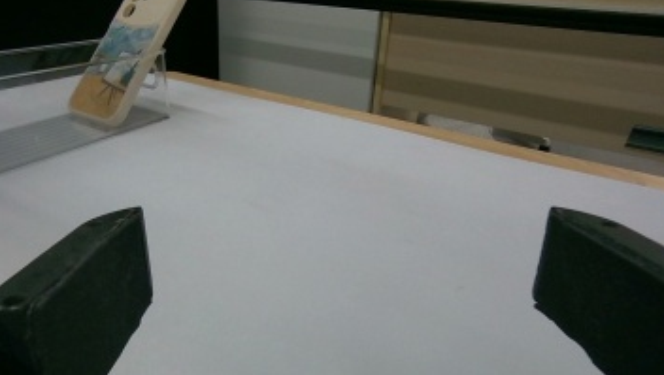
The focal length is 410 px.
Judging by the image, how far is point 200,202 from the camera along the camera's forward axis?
11.53 inches

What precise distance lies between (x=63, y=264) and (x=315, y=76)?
64.33 inches

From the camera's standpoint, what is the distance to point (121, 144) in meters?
0.379

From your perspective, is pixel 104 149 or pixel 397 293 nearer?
pixel 397 293

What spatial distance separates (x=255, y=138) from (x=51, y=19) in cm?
112.8

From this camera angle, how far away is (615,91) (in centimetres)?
123.9

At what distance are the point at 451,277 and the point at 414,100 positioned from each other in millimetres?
1376

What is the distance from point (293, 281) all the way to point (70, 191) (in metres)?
0.194

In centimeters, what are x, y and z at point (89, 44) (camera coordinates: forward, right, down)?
(42.9, -26.4, -15.6)

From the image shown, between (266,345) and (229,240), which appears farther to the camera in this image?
(229,240)

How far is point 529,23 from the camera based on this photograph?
3.226 ft

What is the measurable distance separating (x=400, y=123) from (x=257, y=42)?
132.7 centimetres

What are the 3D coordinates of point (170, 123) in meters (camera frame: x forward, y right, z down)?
(0.440, -0.177, -0.070)

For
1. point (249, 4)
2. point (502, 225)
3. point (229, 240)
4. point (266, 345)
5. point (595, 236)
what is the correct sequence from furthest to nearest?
point (249, 4), point (502, 225), point (229, 240), point (266, 345), point (595, 236)

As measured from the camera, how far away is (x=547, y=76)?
1306 mm

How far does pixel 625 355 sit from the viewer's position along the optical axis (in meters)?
0.072

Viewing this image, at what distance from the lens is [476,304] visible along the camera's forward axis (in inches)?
8.70

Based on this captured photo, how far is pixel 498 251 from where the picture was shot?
266 millimetres

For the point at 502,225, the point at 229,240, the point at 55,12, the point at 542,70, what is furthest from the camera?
the point at 542,70

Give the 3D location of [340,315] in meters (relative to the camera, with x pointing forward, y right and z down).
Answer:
(0.206, 0.004, 0.065)

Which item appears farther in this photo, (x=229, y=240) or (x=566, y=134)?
(x=566, y=134)

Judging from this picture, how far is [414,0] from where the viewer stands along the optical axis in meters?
1.087

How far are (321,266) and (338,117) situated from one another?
27.4 cm
